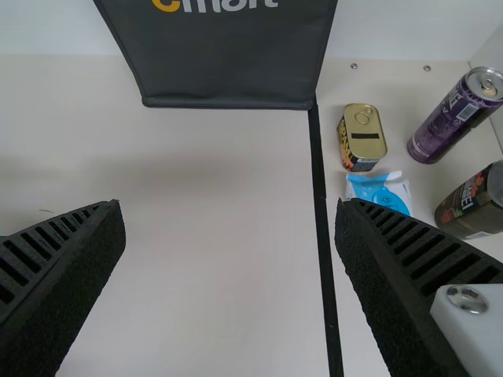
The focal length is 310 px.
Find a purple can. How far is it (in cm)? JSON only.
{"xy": [475, 97], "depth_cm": 37.1}
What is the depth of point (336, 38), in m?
0.56
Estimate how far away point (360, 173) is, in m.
0.49
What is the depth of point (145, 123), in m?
0.53
